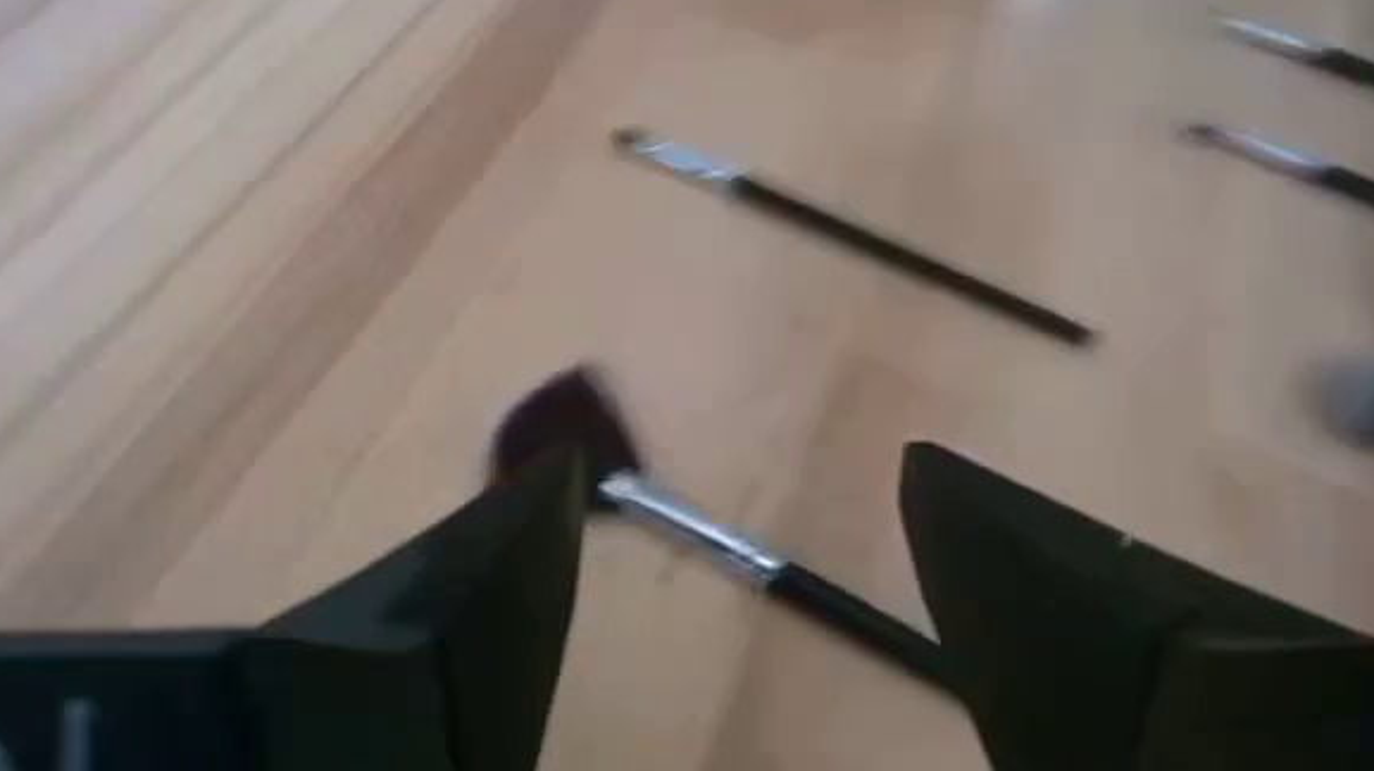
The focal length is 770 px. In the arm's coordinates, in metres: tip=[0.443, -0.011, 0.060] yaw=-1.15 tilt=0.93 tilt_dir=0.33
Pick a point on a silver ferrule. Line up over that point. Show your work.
Silver ferrule: at (639, 498)
Spot straight below the gripper: (692, 602)
Error right in the picture: about -0.012 m
Error up in the picture: about 0.022 m
Picture right, in the arm's axes = (cos(yaw), sin(yaw)) = (cos(-1.15), sin(-1.15)) = (0.408, -0.913)
Picture up, in the arm's axes = (-sin(yaw), cos(yaw)) = (0.913, 0.408)
Move = error right * picture right + error up * picture up = -0.012 * (0.408, -0.913) + 0.022 * (0.913, 0.408) = (0.015, 0.020) m
Target = tip + move = (0.443, -0.011) + (0.015, 0.020) = (0.458, 0.009) m
Length of the move = sqrt(0.015^2 + 0.020^2) = 0.025 m
Lined up before moving (within 0.02 m)? 0.025 >= 0.02, so no
